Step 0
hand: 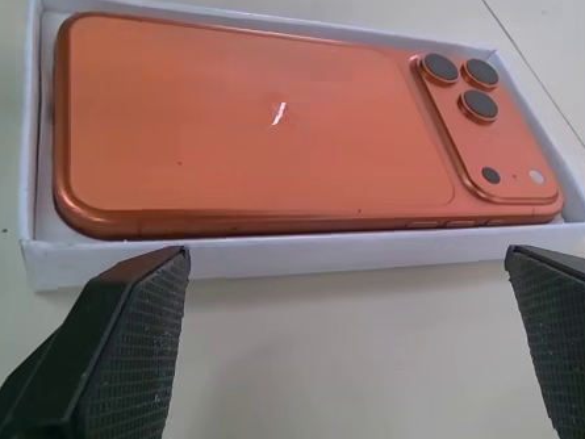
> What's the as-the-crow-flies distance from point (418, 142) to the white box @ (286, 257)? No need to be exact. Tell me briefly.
About 68 mm apart.
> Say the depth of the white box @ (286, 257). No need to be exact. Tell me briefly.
It's roughly 141 mm from the lens.
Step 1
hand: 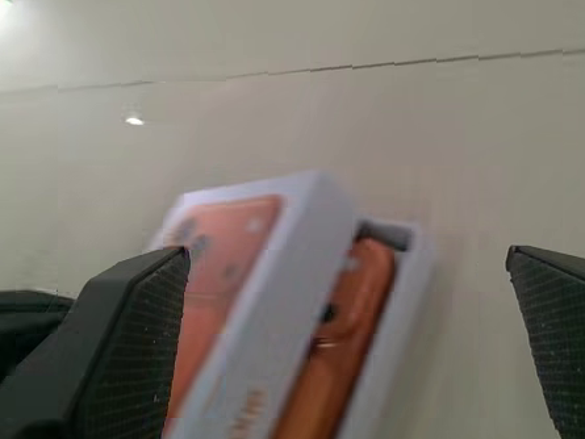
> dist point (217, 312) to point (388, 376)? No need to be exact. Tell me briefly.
They're about 60 mm apart.
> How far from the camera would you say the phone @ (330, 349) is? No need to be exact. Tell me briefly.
That's 166 mm.
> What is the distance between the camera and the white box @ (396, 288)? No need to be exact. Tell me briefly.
The camera is 174 mm from the white box @ (396, 288).
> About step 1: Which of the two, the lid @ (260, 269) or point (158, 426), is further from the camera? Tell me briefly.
The farther one is the lid @ (260, 269).
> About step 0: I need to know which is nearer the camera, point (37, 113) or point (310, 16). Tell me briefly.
Point (37, 113) sits closer.
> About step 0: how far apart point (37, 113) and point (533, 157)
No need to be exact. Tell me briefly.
Close to 165 mm.
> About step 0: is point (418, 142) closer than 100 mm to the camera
nope
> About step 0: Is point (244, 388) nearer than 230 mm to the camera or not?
yep
